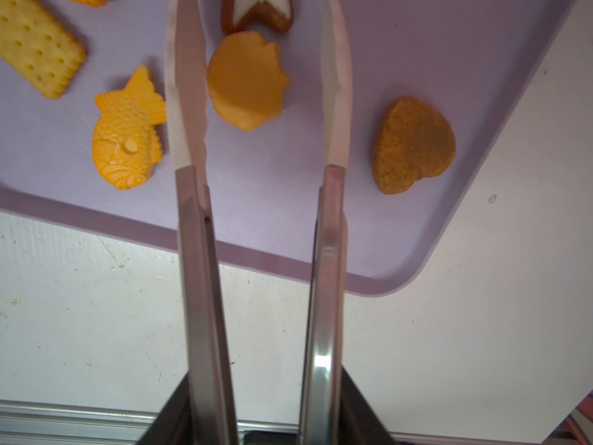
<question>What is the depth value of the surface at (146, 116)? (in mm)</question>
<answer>133 millimeters</answer>
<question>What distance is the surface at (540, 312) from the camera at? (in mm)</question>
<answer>247 millimeters</answer>
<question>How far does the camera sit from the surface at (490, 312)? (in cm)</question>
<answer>24.0 centimeters</answer>
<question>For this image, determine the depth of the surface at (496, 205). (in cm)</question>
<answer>19.9 centimeters</answer>
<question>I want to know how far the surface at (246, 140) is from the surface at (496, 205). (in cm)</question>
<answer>18.6 centimeters</answer>
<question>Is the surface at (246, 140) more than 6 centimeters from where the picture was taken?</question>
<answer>Yes</answer>
